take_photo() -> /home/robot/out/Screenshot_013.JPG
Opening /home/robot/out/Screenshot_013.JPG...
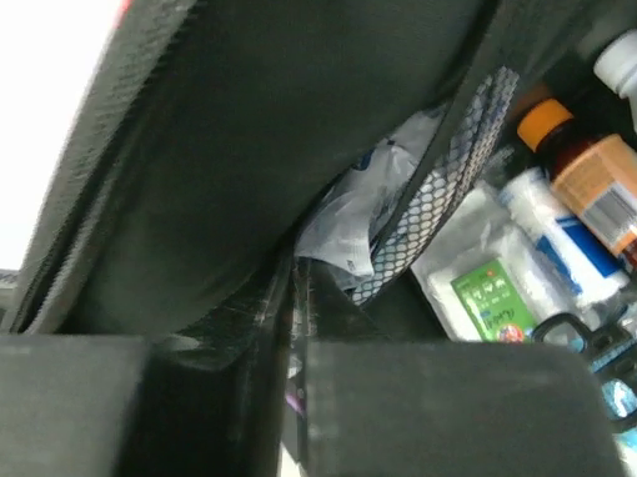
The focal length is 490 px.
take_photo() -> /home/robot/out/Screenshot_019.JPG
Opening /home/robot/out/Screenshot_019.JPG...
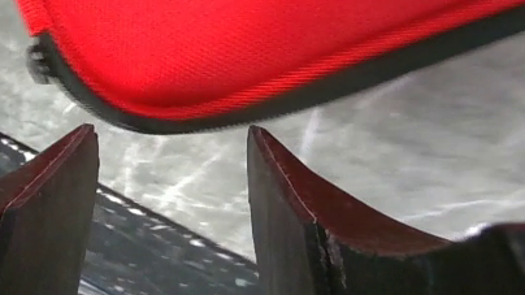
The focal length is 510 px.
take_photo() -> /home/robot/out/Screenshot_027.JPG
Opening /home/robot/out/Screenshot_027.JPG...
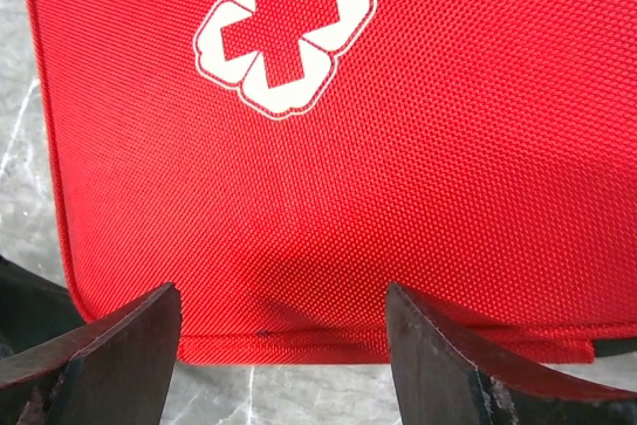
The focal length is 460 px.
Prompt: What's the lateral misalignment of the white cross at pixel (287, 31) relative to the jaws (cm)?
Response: right 0.1 centimetres

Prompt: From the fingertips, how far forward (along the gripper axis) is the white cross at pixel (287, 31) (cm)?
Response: about 7.0 centimetres

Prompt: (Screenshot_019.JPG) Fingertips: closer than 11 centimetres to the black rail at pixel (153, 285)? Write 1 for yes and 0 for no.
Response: 0

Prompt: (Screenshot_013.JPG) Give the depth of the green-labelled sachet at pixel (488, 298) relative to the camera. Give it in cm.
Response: about 30.3 centimetres

